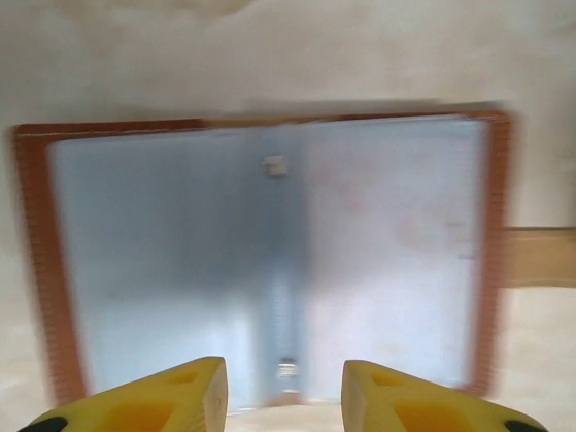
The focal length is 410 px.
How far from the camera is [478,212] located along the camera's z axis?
139 millimetres

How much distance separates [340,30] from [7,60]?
0.104 meters

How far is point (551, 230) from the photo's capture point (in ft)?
0.476

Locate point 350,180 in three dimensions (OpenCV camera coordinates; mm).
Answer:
(20, -11, 130)

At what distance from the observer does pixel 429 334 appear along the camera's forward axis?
14.3cm

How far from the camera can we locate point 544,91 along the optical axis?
137 mm

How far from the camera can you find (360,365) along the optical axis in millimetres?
84

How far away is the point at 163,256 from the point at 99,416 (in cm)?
7.9

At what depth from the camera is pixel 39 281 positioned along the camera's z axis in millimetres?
138

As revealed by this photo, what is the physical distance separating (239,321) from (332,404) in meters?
0.051

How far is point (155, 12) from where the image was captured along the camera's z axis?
0.124m

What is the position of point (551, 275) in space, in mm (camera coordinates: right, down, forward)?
(97, 22, 149)

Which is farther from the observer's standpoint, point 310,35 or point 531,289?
point 531,289

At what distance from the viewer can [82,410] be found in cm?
6.4

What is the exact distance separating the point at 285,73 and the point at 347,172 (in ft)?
0.122

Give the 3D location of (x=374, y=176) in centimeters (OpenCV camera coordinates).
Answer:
(2.7, -1.2, 13.0)

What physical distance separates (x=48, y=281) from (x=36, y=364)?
0.108 feet

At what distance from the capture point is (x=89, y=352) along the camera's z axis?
0.144 metres

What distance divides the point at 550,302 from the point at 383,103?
9.9 cm
